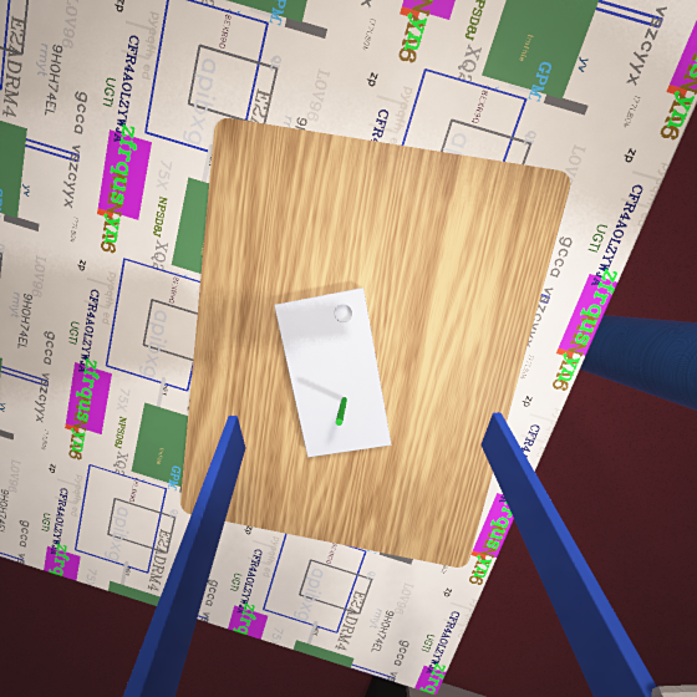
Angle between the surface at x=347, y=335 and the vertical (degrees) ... 90
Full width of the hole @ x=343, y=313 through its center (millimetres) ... 12
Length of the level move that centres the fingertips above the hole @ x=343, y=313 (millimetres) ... 43
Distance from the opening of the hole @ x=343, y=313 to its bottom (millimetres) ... 5
